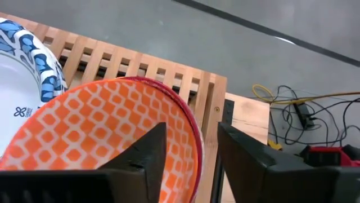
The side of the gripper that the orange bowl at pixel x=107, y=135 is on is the left.
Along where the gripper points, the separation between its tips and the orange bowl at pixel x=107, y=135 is 3.4 cm.
